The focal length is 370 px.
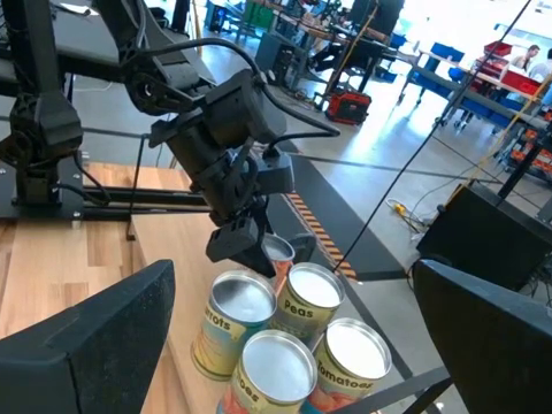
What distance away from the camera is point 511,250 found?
2150mm

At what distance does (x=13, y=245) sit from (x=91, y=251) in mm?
100

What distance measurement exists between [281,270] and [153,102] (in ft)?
0.816

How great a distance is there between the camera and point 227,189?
418mm

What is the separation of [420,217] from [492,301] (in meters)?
3.201

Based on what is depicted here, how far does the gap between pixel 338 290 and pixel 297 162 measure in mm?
2775

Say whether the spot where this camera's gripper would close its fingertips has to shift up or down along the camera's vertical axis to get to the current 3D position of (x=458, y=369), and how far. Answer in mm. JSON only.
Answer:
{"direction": "down", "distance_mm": 19}

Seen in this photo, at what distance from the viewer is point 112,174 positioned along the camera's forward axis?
0.697 metres

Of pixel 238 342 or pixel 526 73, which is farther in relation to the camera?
pixel 526 73

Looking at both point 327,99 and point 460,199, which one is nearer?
point 460,199

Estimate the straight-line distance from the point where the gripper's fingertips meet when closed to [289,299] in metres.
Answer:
0.312

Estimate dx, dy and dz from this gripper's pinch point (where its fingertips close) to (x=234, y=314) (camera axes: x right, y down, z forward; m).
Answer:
(-0.047, 0.082, 0.238)

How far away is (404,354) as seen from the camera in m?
1.793

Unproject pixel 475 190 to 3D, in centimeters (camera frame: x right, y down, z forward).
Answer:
(120.8, -10.1, 228.0)

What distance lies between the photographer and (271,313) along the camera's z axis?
0.366 metres

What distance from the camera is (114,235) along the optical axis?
1.905 feet

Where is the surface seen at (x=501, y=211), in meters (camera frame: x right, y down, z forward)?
(1.294, 0.023, 2.156)

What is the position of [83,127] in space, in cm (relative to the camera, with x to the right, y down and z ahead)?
(-130.7, -54.3, 247.8)

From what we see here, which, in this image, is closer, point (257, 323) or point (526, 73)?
point (257, 323)

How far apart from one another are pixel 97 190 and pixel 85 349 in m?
0.631

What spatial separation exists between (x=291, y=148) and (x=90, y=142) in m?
1.674

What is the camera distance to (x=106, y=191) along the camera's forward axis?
2.057ft

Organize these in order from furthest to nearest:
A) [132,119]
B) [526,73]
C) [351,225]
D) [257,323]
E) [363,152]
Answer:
[526,73] > [363,152] > [132,119] > [351,225] > [257,323]

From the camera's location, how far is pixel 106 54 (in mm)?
848

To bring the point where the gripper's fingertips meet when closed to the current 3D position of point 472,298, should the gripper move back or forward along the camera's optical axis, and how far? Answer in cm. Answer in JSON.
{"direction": "back", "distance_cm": 2.6}

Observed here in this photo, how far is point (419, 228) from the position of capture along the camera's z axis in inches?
115.57

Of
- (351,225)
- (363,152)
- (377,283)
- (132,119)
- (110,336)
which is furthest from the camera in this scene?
(363,152)
